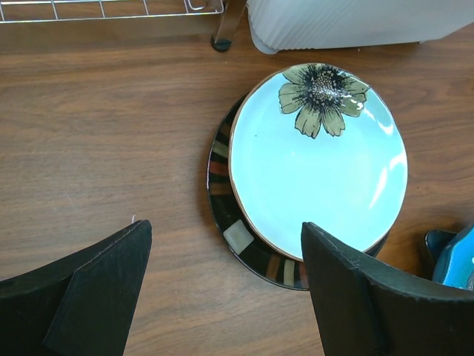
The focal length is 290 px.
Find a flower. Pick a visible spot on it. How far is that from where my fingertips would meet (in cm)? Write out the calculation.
Where the fingertips would meet: at (225, 228), depth ~ 14.8 cm
Flower: at (328, 93), depth ~ 29.9 cm
Ahead = object depth - fingertip depth = 29.9 - 14.8 = 15.1 cm
Right of the fingertips ~ 9.8 cm
Down from the fingertips ~ -11.5 cm
Distance = sqrt(ahead**2 + right**2 + down**2) = sqrt(15.1**2 + 9.8**2 + (-11.5)**2) = 21.4 cm
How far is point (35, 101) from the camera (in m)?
0.269
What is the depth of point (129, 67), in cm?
29.9
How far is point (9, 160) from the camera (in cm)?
25.8
